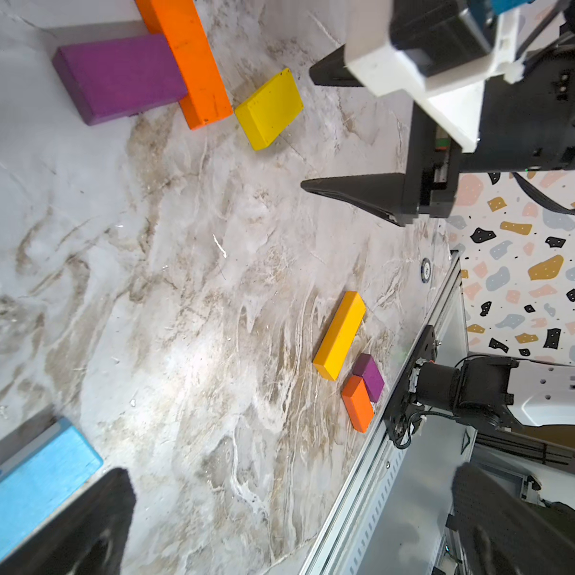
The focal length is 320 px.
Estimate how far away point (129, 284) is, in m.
0.186
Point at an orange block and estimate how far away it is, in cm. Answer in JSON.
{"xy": [354, 394], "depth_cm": 36.0}
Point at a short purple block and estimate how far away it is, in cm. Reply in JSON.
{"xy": [121, 76], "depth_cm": 16.3}
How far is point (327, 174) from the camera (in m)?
0.323
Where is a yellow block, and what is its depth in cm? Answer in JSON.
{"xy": [344, 326], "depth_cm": 33.5}
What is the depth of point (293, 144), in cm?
28.3
